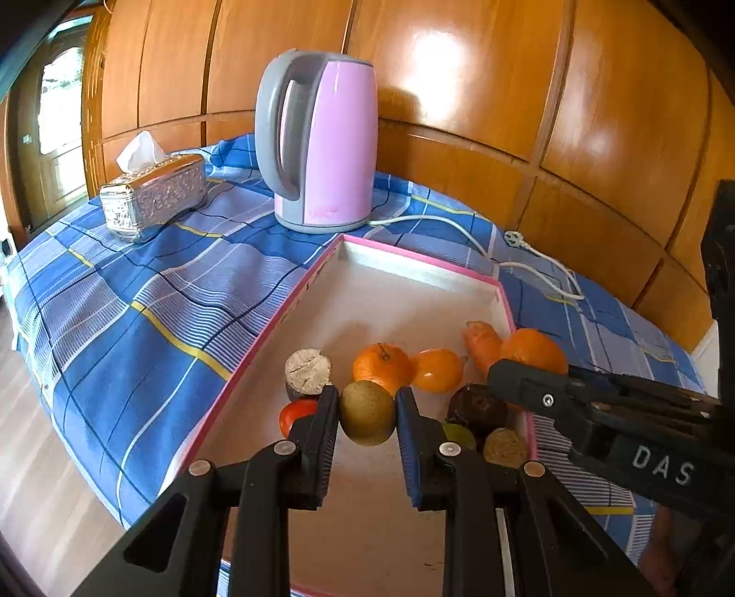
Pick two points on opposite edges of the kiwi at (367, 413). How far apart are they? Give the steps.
Physical size ≈ 2.8 cm
Edges: (367, 380), (367, 446)
Size in the image = 446 − 380 = 66 px
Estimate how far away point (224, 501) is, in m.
0.06
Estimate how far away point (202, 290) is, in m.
0.25
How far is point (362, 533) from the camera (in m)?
0.12
